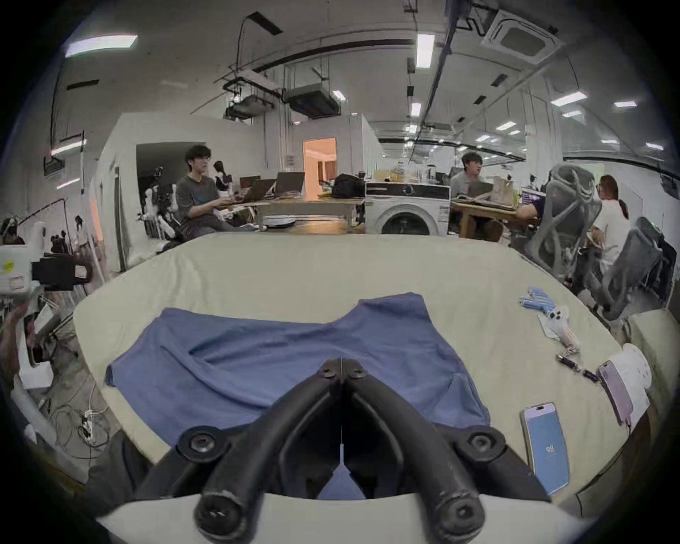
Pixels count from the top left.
1. Where along the depth axis is pixel (276,388), counting from the camera (feet)? Digits only.
0.8
2. Tell me if pixel (210,136) is beyond 20 feet from the camera.
no
3. Tell me how far into the scene pixel (465,328) sits, measured from the camera. Answer in feet. Digits only.
1.1
4. At what distance from the camera does pixel (215,157) appear (feet)? Digits only.
13.0
5. what depth is pixel (180,221) at
Answer in feet. Digits only.
4.4
6. Pixel (465,328) to pixel (210,145), how far (feet)? Digits only.
19.4
7. Camera distance of pixel (382,147) (feet)? Digits only.
22.9
8. what is distance of pixel (210,145) to the camera
Answer in feet. Digits only.
12.3
